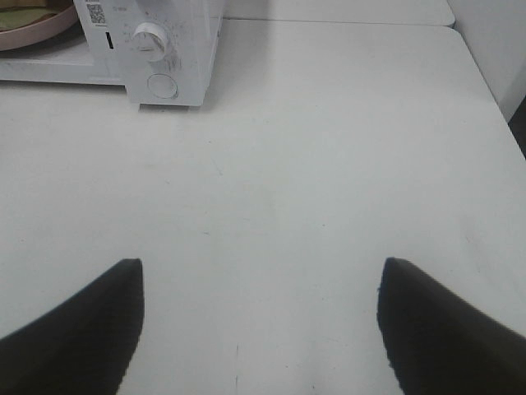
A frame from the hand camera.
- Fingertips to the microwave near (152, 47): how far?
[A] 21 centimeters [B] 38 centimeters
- B
